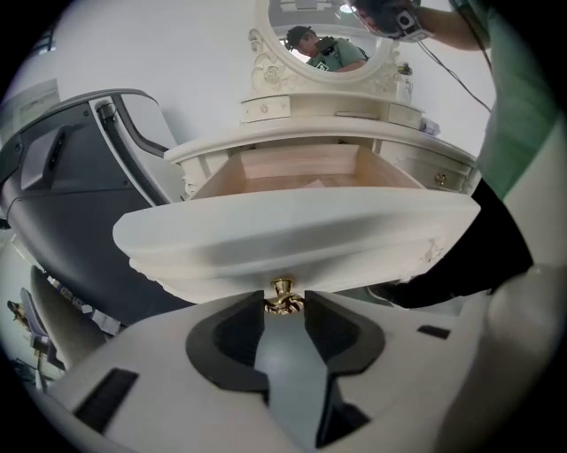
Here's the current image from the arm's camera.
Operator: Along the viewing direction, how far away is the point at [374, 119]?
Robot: Depth: 41.2 cm.
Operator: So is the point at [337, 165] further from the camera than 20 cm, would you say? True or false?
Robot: True
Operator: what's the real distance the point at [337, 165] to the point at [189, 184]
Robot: That's roughly 39.1 cm.
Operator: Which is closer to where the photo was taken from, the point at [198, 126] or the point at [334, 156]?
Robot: That's the point at [334, 156].
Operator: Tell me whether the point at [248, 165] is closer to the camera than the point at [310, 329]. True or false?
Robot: False
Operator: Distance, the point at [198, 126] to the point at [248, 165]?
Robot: About 53.7 cm.
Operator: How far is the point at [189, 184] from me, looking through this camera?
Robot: It's 30.5 cm away.
